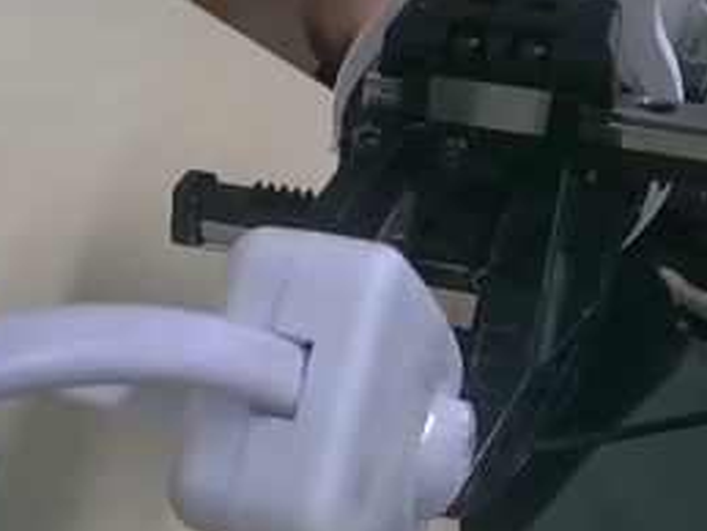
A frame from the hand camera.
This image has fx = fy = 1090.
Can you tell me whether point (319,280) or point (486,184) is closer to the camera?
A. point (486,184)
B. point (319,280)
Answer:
B
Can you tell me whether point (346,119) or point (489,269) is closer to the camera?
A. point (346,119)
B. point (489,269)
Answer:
B
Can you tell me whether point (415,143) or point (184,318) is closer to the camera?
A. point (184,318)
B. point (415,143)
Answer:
A
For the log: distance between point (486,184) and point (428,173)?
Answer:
10 millimetres.
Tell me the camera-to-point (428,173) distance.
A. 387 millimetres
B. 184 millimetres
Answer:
B
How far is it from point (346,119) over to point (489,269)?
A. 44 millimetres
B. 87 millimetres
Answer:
A
